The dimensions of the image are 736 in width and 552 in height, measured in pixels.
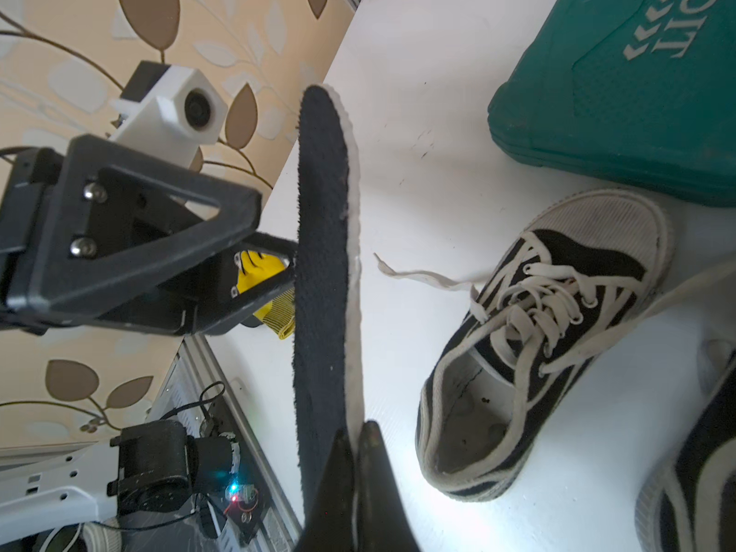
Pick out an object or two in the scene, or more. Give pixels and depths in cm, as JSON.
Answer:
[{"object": "shoe", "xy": [523, 343], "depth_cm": 19.5}]

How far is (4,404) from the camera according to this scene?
1.673 feet

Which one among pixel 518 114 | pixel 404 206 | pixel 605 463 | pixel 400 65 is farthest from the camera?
pixel 400 65

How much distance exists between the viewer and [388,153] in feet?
1.37

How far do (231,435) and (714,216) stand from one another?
1.819ft

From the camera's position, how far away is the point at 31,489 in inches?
11.90

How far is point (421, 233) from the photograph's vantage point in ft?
1.16

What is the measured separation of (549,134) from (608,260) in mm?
99

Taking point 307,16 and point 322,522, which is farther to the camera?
point 307,16

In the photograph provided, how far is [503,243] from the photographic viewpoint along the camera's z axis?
0.30 m

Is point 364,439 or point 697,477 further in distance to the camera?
point 697,477

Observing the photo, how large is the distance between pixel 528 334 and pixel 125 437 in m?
0.46

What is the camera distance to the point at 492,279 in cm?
25.2

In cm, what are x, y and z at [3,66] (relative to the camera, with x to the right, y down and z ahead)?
(-48.6, -26.0, 37.5)

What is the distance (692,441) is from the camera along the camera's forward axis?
0.17 m

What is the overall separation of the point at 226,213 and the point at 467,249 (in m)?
0.25

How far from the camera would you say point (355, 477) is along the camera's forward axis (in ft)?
0.25

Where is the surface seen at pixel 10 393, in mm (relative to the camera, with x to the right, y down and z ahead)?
(-636, 194, 509)
